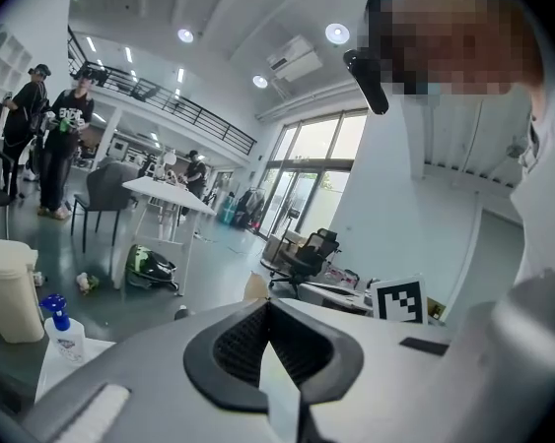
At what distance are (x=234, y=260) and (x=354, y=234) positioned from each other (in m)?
2.074

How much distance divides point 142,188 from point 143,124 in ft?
19.327

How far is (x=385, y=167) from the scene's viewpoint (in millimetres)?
2331

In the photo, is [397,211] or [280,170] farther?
[280,170]

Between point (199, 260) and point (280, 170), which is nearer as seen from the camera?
point (199, 260)

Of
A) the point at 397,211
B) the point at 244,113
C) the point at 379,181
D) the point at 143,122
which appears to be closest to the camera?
the point at 397,211

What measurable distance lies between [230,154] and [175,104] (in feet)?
9.130

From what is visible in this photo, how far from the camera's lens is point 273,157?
17.464 ft

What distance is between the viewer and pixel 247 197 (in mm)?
4746

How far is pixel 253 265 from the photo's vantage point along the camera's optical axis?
7.594ft

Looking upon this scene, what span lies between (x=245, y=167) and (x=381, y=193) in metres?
4.936

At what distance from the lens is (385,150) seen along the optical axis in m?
2.371

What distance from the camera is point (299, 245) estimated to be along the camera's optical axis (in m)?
3.025

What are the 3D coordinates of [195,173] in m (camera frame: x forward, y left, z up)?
(2.783, 1.696, 1.020)

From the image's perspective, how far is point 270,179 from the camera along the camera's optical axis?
499.9 centimetres

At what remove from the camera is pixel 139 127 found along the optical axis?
12.406 ft

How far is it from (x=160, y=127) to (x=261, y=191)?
14.059ft

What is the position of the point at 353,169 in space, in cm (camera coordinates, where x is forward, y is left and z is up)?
(278.3, -153.0, 103.8)

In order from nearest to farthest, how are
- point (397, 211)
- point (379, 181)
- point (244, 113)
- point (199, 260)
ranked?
point (199, 260)
point (397, 211)
point (379, 181)
point (244, 113)

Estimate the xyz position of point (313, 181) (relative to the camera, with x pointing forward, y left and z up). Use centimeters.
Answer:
(375.3, -94.3, 102.6)

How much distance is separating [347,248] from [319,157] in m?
2.567

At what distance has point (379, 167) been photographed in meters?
2.427

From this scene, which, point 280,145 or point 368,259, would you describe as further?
point 280,145
